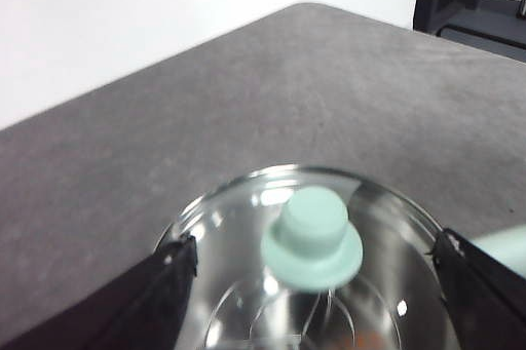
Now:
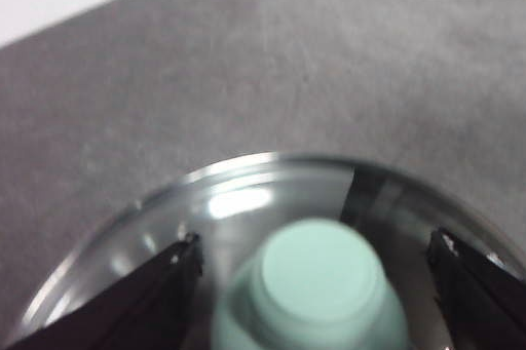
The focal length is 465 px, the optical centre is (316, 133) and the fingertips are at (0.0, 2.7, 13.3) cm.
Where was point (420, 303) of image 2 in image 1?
[386, 271]
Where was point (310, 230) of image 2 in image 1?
[315, 193]
